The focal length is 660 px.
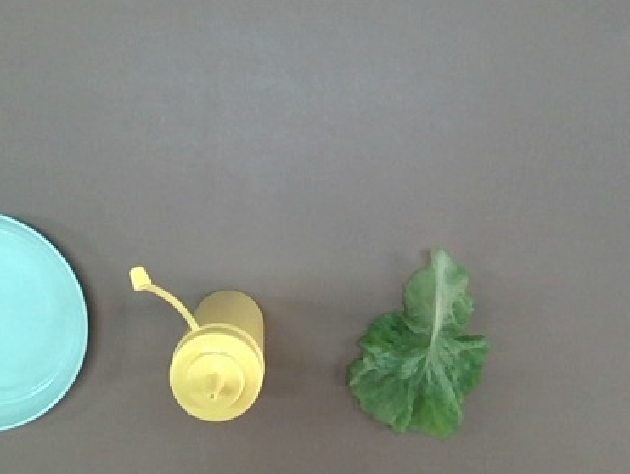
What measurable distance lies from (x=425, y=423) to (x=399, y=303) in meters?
0.109

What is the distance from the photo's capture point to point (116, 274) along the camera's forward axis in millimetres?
581

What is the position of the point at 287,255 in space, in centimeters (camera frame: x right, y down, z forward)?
(-2.5, 1.7, 58.6)

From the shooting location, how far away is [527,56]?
0.579m

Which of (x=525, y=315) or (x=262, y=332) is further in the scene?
(x=525, y=315)

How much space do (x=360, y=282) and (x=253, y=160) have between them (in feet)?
0.473

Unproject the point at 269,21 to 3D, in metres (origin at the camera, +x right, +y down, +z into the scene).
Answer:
(-0.040, -0.183, 0.567)

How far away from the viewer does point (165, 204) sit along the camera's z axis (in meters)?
0.577

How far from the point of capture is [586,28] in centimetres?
57.9

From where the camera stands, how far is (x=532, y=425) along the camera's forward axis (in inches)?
24.04

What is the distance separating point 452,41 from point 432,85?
40 mm

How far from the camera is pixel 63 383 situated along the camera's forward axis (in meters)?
0.568

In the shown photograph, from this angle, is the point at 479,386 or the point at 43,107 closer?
the point at 43,107

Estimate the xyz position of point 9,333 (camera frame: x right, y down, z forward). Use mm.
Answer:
(-276, 87, 574)

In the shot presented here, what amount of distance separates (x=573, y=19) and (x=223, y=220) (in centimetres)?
34.6

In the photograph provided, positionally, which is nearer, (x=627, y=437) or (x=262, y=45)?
(x=262, y=45)

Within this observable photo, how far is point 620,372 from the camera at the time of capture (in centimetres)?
60.9

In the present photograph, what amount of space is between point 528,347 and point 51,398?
0.433 metres

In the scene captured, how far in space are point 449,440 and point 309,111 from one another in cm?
32.7

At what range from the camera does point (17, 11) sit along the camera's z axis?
557 millimetres

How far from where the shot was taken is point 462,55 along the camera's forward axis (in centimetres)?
57.6
